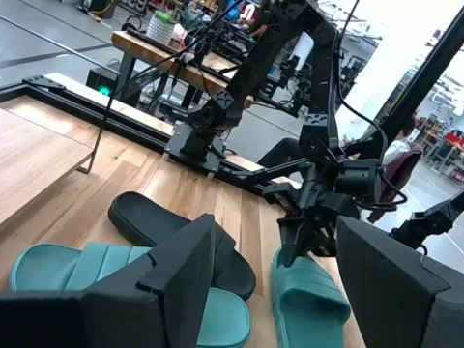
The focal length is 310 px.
> to get to the teal slide @ 308,301, which way does the gripper go and how far on each axis
0.074 meters to the right, 0.276 meters down and 0.276 meters forward
